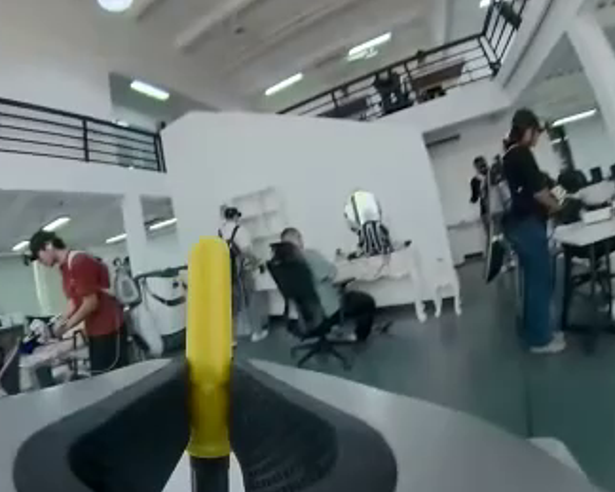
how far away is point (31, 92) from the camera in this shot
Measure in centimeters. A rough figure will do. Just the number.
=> 222
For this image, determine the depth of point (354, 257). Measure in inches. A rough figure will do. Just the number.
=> 126
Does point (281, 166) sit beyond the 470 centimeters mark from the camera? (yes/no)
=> No
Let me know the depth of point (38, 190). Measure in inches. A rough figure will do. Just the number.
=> 88
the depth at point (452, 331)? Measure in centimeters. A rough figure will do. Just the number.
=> 245
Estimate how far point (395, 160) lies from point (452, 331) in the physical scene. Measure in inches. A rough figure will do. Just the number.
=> 72
